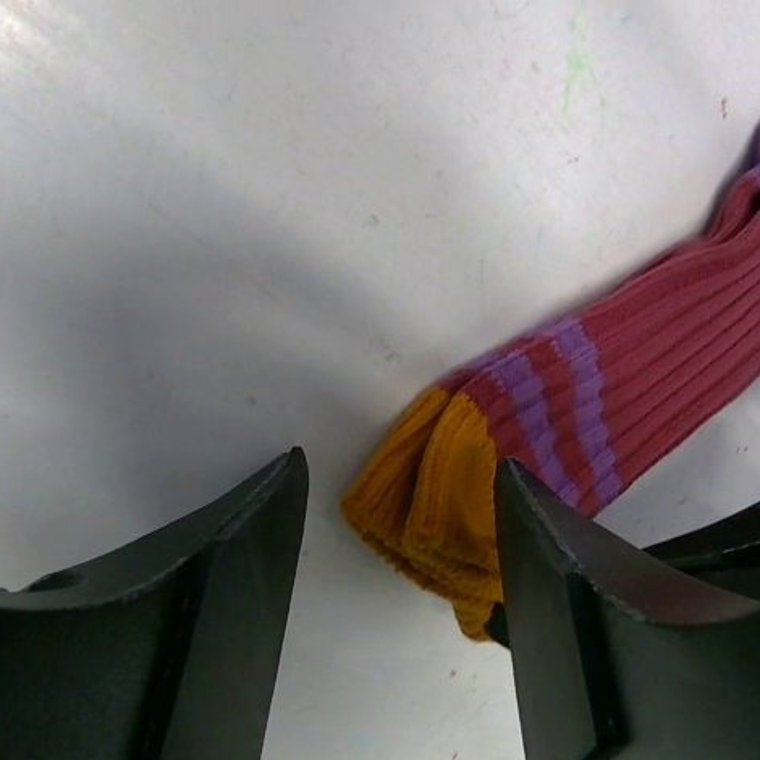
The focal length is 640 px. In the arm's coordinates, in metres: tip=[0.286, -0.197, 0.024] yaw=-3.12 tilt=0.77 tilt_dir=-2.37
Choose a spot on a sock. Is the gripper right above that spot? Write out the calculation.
Sock: pixel (377, 505)
Where the gripper would land: (364, 442)
Error right in the image ~ 0.001 m
Error up in the image ~ -0.017 m
Image right, in the arm's axes = (cos(yaw), sin(yaw)) = (cos(-3.12), sin(-3.12)) = (-1.000, -0.022)
Image up, in the arm's axes = (-sin(yaw), cos(yaw)) = (0.022, -1.000)
Move = error right * image right + error up * image up = 0.001 * (-1.000, -0.022) + (-0.017) * (0.022, -1.000) = (-0.001, 0.017) m
New position = tip + move = (0.286, -0.197) + (-0.001, 0.017) = (0.285, -0.180) m
Length of the move = sqrt((-0.001)**2 + 0.017**2) = 0.017 m
Lined up (within 0.02 m)? 0.017 < 0.02, so yes
